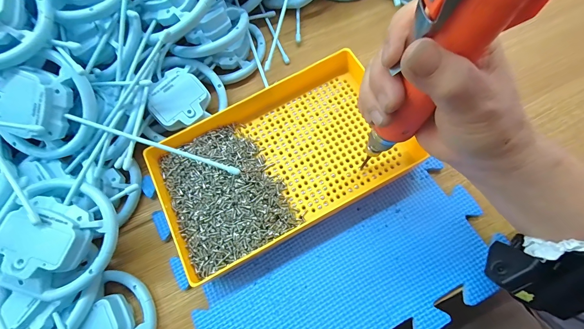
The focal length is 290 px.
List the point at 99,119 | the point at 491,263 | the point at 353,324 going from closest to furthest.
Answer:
the point at 491,263, the point at 353,324, the point at 99,119

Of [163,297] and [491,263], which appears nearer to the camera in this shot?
[491,263]

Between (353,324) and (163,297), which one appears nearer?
(353,324)

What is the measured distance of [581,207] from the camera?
0.586 ft

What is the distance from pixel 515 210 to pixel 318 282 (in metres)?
0.168

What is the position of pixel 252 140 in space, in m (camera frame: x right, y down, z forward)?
(-0.043, -0.026, 0.312)

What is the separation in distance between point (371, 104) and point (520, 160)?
96 mm

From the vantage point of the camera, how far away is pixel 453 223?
0.275m

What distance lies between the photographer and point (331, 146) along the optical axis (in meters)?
0.302

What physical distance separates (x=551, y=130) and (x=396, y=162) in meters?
0.180

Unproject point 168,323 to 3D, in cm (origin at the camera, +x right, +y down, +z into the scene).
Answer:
(-12.0, 15.4, 27.7)

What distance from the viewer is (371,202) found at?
0.945 ft

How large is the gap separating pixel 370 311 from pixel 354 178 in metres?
0.122

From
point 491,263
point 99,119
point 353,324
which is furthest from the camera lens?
point 99,119

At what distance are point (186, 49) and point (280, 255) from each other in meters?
0.249

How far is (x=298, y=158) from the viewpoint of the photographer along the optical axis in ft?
0.987

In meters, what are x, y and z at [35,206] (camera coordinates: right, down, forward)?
(-0.219, 0.036, 0.244)

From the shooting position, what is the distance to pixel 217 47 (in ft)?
1.063

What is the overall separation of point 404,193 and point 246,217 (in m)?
0.158

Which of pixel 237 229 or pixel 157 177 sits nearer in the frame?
pixel 237 229

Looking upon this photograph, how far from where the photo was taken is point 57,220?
0.789 feet

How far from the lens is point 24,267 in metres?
0.230

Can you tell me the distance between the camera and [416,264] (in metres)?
0.265
